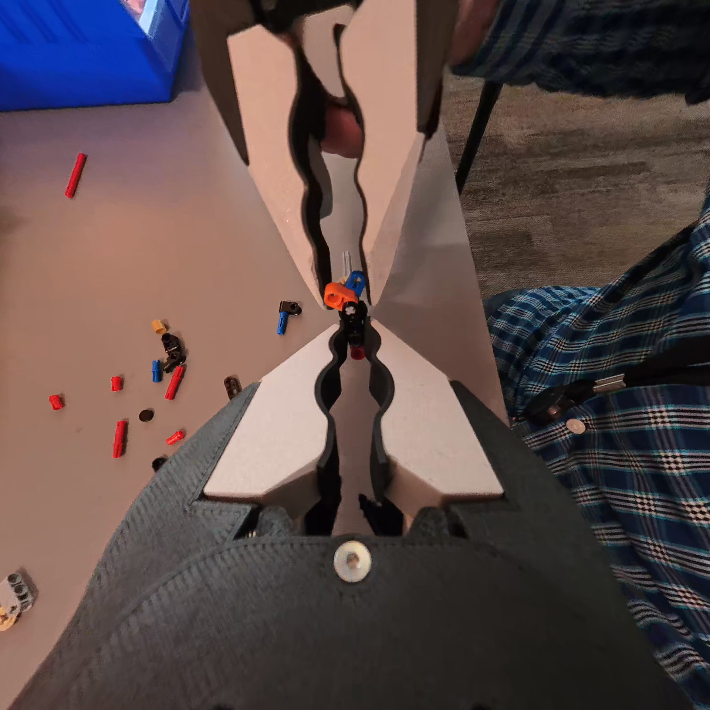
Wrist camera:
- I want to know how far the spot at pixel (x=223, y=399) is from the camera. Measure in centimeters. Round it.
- 20 cm.
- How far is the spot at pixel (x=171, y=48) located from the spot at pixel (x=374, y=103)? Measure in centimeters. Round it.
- 30 cm.
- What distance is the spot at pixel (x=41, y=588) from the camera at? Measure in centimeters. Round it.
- 18 cm.
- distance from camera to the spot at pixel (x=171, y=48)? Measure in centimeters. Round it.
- 27 cm.
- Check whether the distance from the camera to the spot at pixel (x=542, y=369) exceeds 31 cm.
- Nope.
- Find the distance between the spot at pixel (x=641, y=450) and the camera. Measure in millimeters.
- 147 mm.
